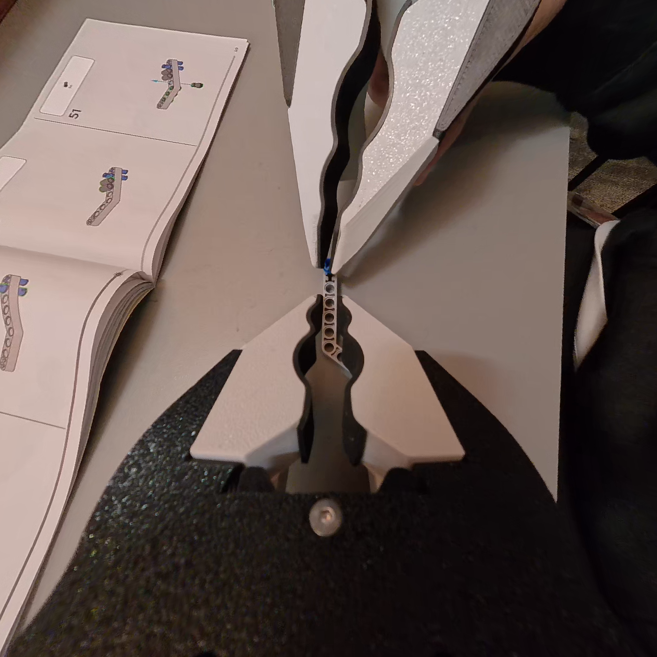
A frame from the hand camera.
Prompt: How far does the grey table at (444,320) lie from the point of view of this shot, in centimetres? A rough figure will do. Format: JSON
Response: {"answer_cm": 15}

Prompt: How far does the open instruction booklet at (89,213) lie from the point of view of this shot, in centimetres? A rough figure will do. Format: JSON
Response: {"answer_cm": 16}

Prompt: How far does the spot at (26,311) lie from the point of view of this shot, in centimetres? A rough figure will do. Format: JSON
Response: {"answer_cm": 13}

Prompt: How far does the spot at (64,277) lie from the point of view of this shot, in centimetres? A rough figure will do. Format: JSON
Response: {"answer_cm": 13}

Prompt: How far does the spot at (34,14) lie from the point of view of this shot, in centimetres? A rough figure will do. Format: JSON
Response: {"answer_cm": 21}

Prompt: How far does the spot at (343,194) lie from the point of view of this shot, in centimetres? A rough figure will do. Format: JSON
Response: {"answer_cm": 17}

